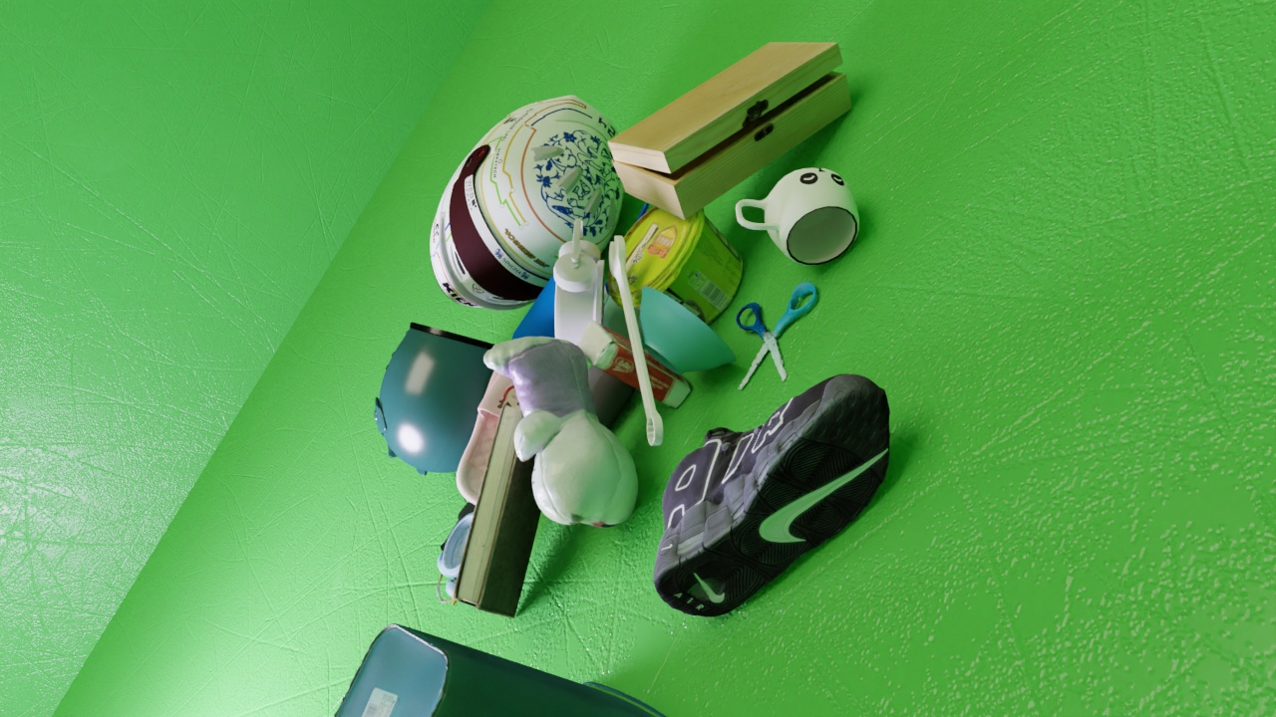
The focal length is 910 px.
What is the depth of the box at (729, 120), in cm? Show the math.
Edge pixels: (625, 190), (841, 57)
Actual size across the view ≈ 28.4 cm
Size in pixels = √((841 − 625)² + (190 − 57)²) = 254 px
Depth = focal length × actual size ÷ size in pixels = 910 × 28.4 ÷ 254 = 101.7 cm
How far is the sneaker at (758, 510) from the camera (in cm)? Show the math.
Edge pixels: (654, 573), (888, 399)
Actual size across the view ≈ 24.5 cm
Size in pixels = √((888 − 654)² + (573 − 399)²) = 292 px
Depth = focal length × actual size ÷ size in pixels = 910 × 24.5 ÷ 292 = 76.4 cm
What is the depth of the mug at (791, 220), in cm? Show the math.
Edge pixels: (735, 215), (859, 216)
Actual size across the view ≈ 12.3 cm
Size in pixels = √((859 − 735)² + (216 − 215)²) = 124 px
Depth = focal length × actual size ÷ size in pixels = 910 × 12.3 ÷ 124 = 90.3 cm
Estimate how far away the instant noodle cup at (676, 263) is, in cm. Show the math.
Edge pixels: (703, 212), (704, 321)
Actual size across the view ≈ 12.4 cm
Size in pixels = √((704 − 703)² + (321 − 212)²) = 109 px
Depth = focal length × actual size ÷ size in pixels = 910 × 12.4 ÷ 109 = 103.5 cm
